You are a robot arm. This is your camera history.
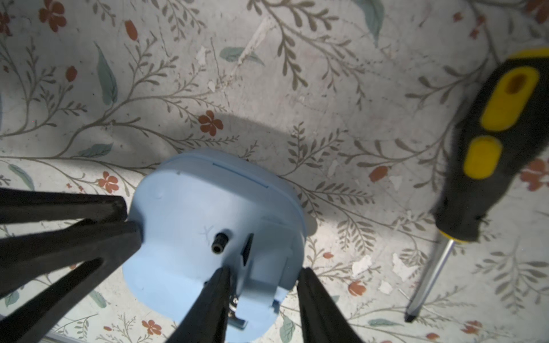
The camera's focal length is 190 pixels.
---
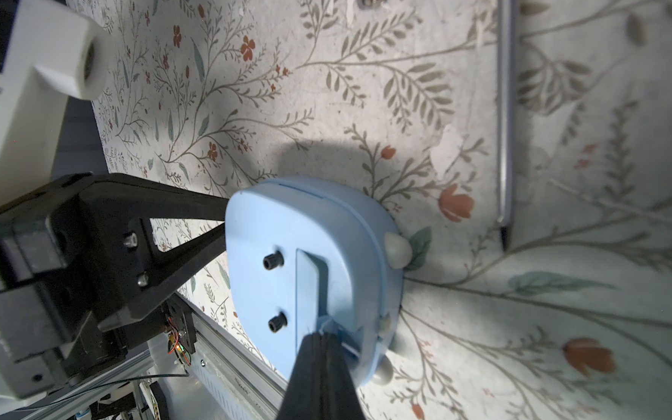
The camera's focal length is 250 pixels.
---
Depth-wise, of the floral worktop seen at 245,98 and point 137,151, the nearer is the floral worktop seen at 245,98.
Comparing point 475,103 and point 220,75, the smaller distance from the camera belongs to point 475,103.
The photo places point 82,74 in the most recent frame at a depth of 0.097 m.
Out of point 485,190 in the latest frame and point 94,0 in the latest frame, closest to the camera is point 485,190 in the latest frame.
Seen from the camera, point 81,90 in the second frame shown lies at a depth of 0.099 m.
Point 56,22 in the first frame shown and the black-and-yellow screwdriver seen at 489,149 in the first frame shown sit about 0.231 m from each other.
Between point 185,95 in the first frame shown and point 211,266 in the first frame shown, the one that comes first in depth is point 211,266 in the first frame shown.
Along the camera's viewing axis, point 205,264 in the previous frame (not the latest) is 0.092 m out.
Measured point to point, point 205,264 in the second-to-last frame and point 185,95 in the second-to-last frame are 0.087 m apart.
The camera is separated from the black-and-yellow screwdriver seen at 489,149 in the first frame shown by 0.083 m.
